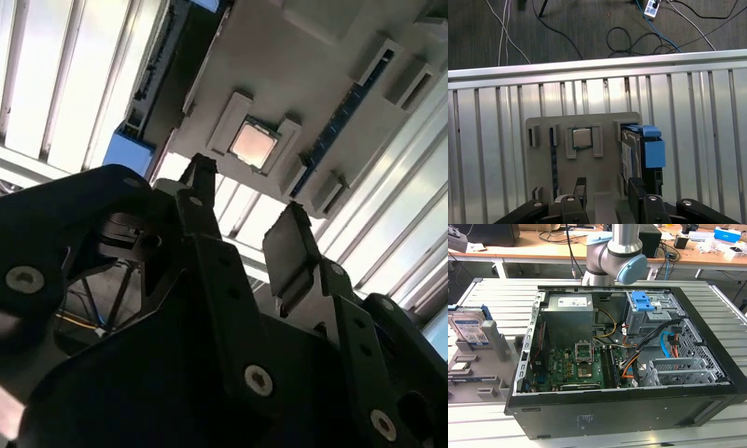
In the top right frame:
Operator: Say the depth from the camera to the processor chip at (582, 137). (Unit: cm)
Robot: 32.8 centimeters
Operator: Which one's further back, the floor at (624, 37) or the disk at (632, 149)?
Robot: the floor
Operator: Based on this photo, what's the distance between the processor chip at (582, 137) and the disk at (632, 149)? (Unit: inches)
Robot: 4.9 inches
